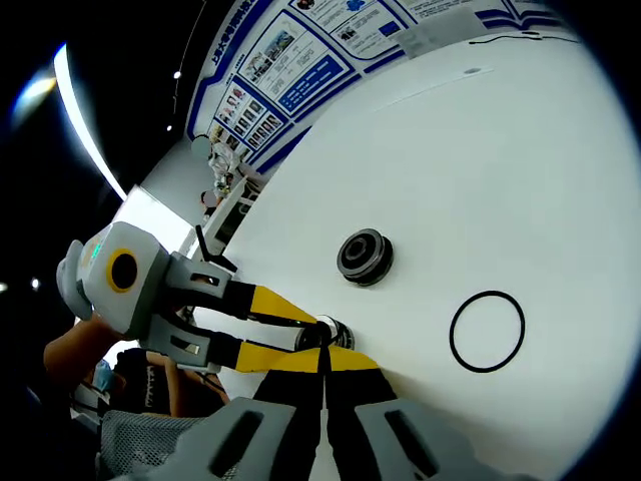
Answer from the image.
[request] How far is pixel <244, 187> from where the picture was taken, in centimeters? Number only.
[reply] 198.6
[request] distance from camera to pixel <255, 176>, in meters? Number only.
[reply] 2.155
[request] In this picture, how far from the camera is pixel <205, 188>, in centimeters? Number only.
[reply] 361.3
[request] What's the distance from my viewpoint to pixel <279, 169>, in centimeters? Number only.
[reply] 69.9
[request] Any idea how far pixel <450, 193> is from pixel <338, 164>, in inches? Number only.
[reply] 9.4
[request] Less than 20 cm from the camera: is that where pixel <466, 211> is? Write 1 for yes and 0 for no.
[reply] 1
